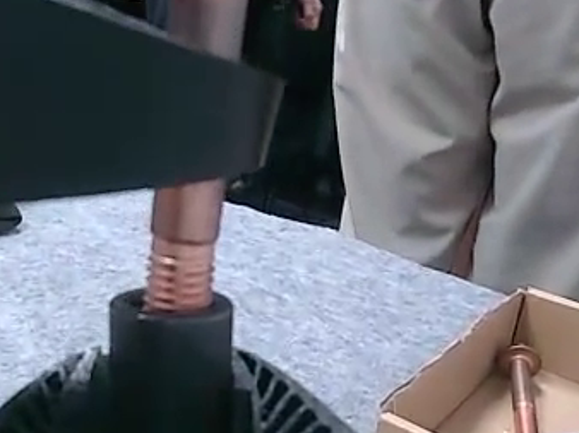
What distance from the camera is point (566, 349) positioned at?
40.7cm

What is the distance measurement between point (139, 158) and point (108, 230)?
0.460m

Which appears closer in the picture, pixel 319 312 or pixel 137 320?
pixel 137 320

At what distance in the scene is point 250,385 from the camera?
0.122 metres

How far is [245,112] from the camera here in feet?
0.392

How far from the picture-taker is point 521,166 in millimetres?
693

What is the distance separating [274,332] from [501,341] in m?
0.117

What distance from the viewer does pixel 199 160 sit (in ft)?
0.367

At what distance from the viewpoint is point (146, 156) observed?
0.100 meters

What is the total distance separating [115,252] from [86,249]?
0.021m

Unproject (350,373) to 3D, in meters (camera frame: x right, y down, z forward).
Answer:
(0.031, 0.079, 0.391)

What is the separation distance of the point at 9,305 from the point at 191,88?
37.0 cm

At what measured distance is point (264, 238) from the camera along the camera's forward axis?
1.777 feet

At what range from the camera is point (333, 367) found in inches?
15.56

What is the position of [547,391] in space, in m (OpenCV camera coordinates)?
(0.128, 0.087, 0.396)

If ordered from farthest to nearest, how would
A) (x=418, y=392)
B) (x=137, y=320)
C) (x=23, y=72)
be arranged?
(x=418, y=392)
(x=137, y=320)
(x=23, y=72)

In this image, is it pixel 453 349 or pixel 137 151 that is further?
pixel 453 349

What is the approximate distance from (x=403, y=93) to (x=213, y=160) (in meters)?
0.643

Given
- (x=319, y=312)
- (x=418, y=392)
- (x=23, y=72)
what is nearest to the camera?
(x=23, y=72)

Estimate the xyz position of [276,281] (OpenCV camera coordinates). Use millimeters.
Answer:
(-8, 41, 483)

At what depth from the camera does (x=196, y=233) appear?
0.118m

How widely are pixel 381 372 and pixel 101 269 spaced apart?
194 millimetres

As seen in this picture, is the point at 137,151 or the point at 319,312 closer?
the point at 137,151
